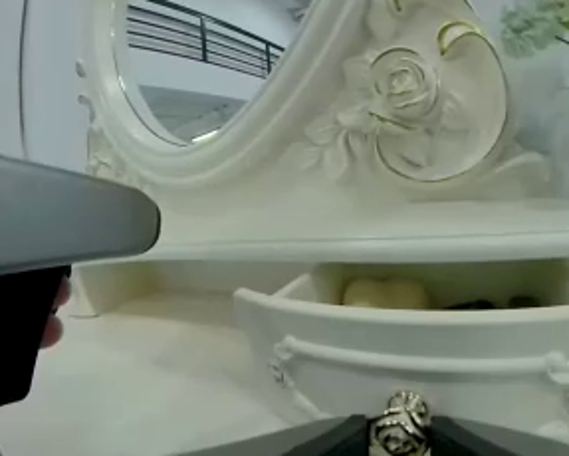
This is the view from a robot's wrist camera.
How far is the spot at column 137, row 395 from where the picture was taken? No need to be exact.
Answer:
The spot at column 137, row 395 is at a depth of 9 inches.
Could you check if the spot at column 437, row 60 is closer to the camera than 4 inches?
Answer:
No
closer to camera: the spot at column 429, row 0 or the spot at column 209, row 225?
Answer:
Looking at the spot at column 429, row 0 and the spot at column 209, row 225, the camera sits closer to the spot at column 429, row 0.
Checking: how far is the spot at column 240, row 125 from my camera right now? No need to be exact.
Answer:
From the viewpoint of this photo, the spot at column 240, row 125 is 12 inches away.
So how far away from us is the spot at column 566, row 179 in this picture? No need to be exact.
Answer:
The depth at the spot at column 566, row 179 is 8 inches.
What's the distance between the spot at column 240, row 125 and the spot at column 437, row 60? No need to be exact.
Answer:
The segment joining the spot at column 240, row 125 and the spot at column 437, row 60 has a length of 8 inches.
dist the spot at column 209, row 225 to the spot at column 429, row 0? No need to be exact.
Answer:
The spot at column 429, row 0 lies at a distance from the spot at column 209, row 225 of about 13 inches.
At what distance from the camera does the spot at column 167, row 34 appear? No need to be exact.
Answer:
The depth at the spot at column 167, row 34 is 151 inches.
